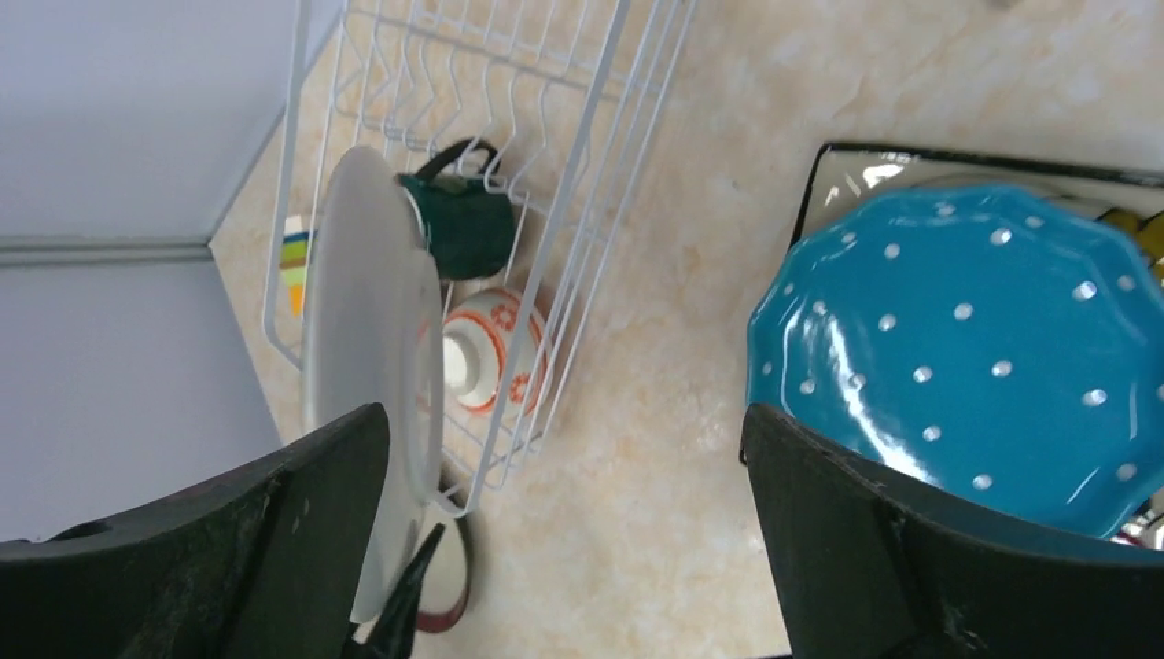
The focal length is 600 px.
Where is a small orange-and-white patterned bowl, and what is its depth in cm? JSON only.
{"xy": [482, 319], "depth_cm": 46.1}
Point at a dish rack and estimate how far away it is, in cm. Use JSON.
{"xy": [536, 76], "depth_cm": 48.1}
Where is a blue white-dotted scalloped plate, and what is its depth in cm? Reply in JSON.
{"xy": [956, 328], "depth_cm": 30.6}
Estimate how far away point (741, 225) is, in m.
0.395
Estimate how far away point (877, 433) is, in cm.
33.3
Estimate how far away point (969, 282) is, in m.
0.300
